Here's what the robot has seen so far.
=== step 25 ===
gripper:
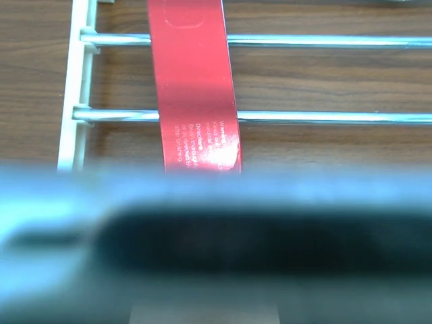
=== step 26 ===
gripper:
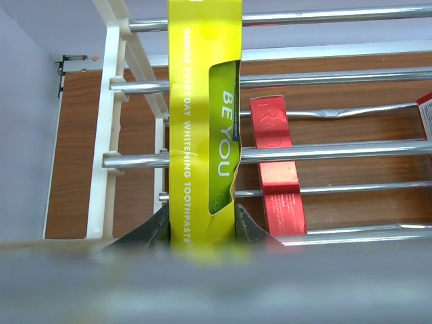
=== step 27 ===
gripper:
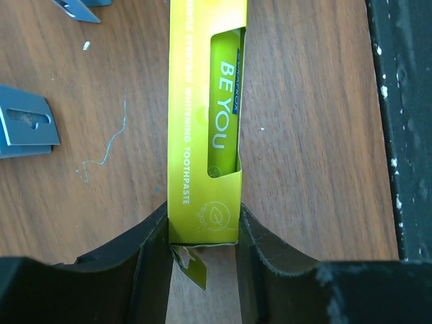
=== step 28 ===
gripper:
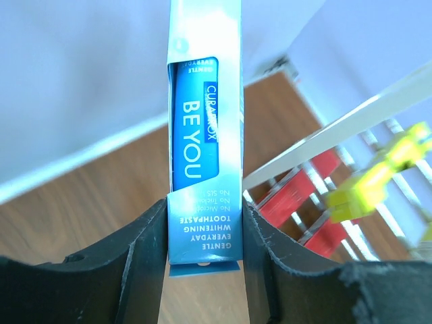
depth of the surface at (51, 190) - 14.5 inches
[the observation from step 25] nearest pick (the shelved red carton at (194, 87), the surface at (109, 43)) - the shelved red carton at (194, 87)
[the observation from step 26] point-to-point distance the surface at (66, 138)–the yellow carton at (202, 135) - 14.0 inches
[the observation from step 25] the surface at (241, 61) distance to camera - 8.5 inches
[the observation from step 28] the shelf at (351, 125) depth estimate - 8.7 inches
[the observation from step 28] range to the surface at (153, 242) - 4.1 inches
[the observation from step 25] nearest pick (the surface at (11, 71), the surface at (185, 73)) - the surface at (185, 73)
